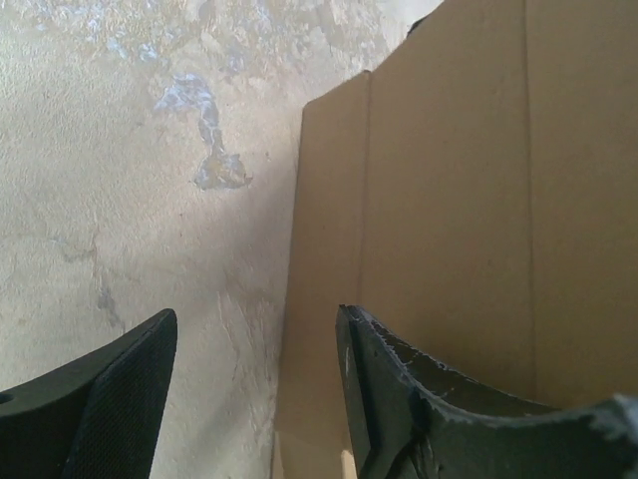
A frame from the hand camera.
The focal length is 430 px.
Need depth of the spot at (x=432, y=363) from the camera. A rough figure will do.
Answer: The picture puts the spot at (x=432, y=363) at a depth of 97 millimeters.
distance from camera to the spot at (x=235, y=372)? A rough figure will do.
Answer: The estimated depth of the spot at (x=235, y=372) from the camera is 197 millimeters.
How far is the spot at (x=432, y=363) from the spot at (x=166, y=386)? A rough figure will do.
Answer: Measured in 3D, the distance from the spot at (x=432, y=363) to the spot at (x=166, y=386) is 80 millimeters.
Say how far the spot at (x=235, y=372) is from the spot at (x=489, y=214). A rough figure will do.
Answer: The estimated distance from the spot at (x=489, y=214) to the spot at (x=235, y=372) is 131 millimeters.
